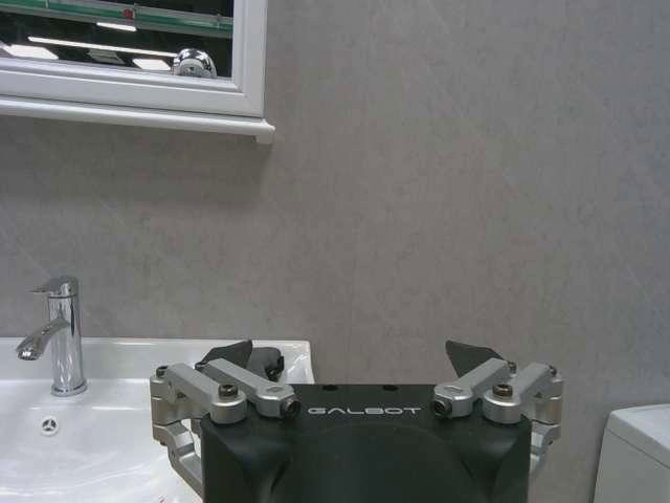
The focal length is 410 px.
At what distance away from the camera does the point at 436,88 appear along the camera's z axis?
2.444ft

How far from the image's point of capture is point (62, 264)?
0.70m

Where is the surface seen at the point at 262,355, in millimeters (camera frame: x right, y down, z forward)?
(-115, 174, 705)

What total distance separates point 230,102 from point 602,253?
0.78 meters

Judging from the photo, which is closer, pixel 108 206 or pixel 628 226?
pixel 108 206

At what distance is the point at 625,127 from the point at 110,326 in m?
1.06

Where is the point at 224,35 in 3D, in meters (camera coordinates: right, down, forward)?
(-0.161, -0.339, 0.622)

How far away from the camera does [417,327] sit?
812 mm

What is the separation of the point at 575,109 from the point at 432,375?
59.7 centimetres

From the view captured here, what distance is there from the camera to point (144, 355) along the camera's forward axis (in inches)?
28.34

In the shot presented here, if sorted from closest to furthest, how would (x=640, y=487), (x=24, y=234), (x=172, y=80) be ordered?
(x=172, y=80)
(x=24, y=234)
(x=640, y=487)

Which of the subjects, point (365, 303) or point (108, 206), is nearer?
point (108, 206)

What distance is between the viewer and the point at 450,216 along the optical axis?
2.576 ft

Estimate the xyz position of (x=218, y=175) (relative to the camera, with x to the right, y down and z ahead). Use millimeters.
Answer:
(-195, -140, 717)

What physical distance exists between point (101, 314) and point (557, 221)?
89.0 cm

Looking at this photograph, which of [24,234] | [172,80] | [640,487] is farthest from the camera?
[640,487]

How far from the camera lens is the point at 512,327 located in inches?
32.96

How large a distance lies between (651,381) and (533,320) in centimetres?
33.8

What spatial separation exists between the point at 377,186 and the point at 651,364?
0.74 m

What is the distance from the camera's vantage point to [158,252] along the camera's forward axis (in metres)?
0.72

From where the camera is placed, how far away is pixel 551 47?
0.76m

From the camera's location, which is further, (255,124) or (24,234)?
(24,234)

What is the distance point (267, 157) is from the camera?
724 mm
